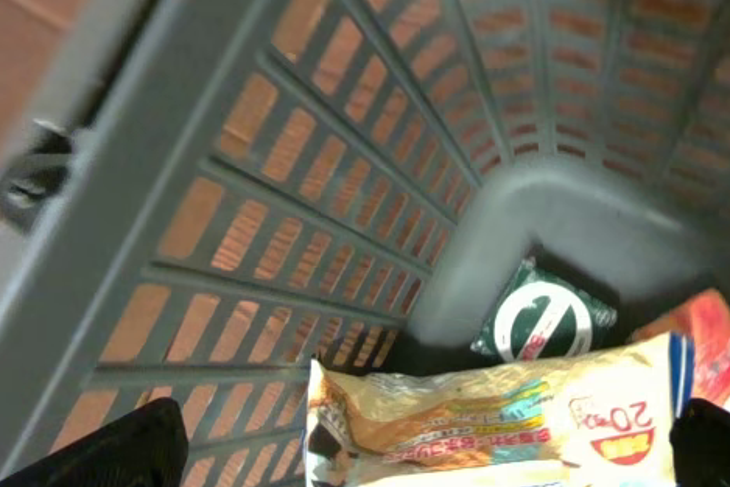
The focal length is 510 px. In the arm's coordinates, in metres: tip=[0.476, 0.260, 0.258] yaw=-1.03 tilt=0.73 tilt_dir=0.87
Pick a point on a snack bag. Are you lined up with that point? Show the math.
Snack bag: pixel (533, 436)
Going straight down, the gripper lands at: (513, 390)
Error right in the picture ≈ 0.010 m
Error up in the picture ≈ -0.020 m
Picture right, in the arm's axes = (cos(yaw), sin(yaw)) = (cos(-1.03), sin(-1.03)) = (0.515, -0.857)
Picture up, in the arm's axes = (-sin(yaw), cos(yaw)) = (0.857, 0.515)
Move = error right * picture right + error up * picture up = 0.010 * (0.515, -0.857) + (-0.020) * (0.857, 0.515) = (-0.012, -0.019) m
Goal = tip + move = (0.476, 0.260) + (-0.012, -0.019) = (0.464, 0.241) m
Distance to move = sqrt((-0.012)^2 + (-0.019)^2) = 0.022 m
Lined up (within 0.02 m)? 0.022 >= 0.02, so no
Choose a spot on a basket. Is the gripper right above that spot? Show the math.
Basket: pixel (374, 129)
Going straight down, the gripper lands at: (513, 390)
Error right in the picture ≈ -0.047 m
Error up in the picture ≈ 0.110 m
Picture right, in the arm's axes = (cos(yaw), sin(yaw)) = (cos(-1.03), sin(-1.03)) = (0.515, -0.857)
Picture up, in the arm's axes = (-sin(yaw), cos(yaw)) = (0.857, 0.515)
Move = error right * picture right + error up * picture up = -0.047 * (0.515, -0.857) + 0.110 * (0.857, 0.515) = (0.070, 0.097) m
Goal = tip + move = (0.476, 0.260) + (0.070, 0.097) = (0.546, 0.357) m
Distance to move = sqrt(0.070^2 + 0.097^2) = 0.120 m
Lined up (within 0.02 m)? 0.120 >= 0.02, so no
